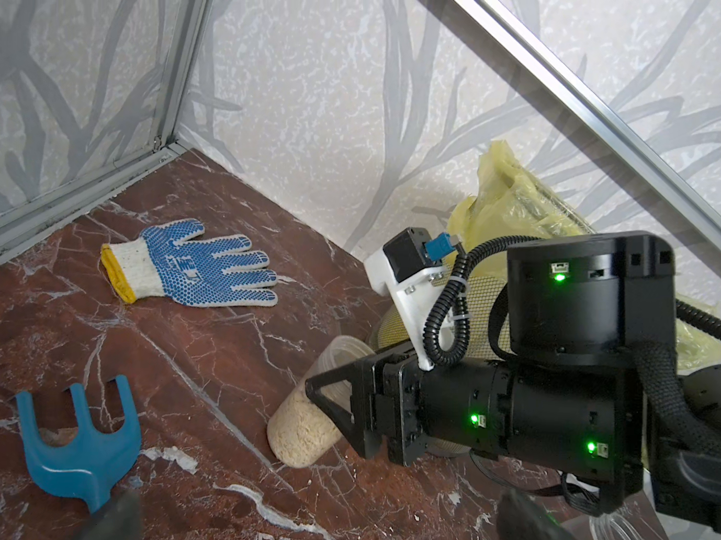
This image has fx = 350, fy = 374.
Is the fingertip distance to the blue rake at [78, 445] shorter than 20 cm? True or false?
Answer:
False
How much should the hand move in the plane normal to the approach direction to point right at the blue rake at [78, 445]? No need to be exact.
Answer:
17 cm to the left; 10 cm down
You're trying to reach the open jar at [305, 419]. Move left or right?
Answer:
Left
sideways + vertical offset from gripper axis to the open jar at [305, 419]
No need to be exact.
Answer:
2 cm to the left; 14 cm down
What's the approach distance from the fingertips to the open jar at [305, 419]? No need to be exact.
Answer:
18 cm
